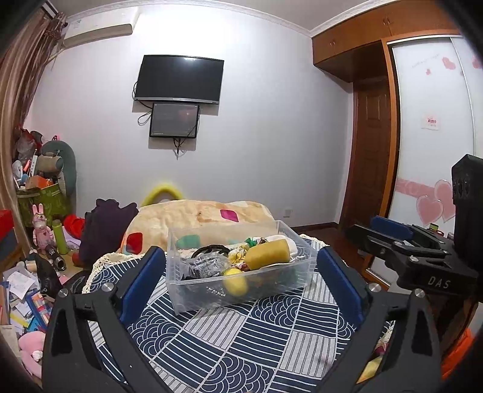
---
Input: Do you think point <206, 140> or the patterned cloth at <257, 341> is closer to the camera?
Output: The patterned cloth at <257, 341>
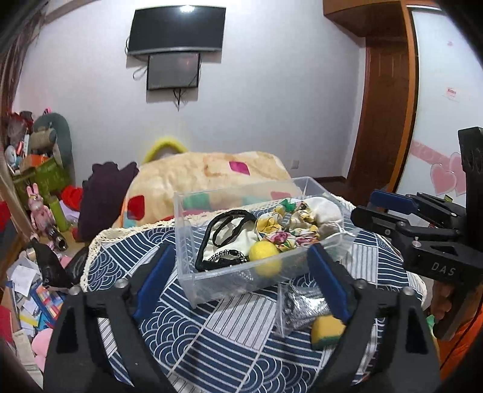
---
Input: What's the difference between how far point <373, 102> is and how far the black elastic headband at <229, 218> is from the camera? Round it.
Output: 4 feet
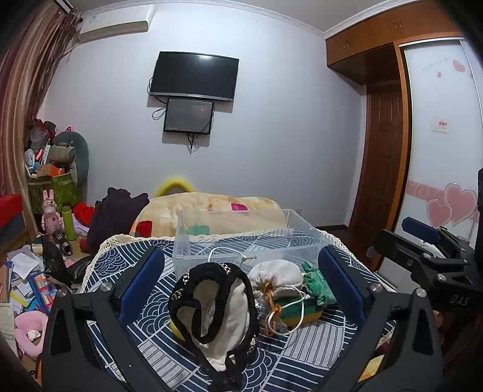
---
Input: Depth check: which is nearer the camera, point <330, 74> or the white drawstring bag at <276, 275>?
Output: The white drawstring bag at <276, 275>
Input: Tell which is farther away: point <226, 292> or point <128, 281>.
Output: Point <226, 292>
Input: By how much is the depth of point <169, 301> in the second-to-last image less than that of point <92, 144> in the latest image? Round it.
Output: 3 feet
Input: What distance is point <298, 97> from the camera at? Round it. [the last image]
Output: 5 feet
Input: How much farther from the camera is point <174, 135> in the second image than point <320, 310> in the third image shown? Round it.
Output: 4 feet
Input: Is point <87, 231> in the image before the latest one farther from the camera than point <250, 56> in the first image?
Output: No
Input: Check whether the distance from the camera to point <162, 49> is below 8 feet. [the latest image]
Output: Yes
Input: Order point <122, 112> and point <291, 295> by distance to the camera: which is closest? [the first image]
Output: Point <291, 295>
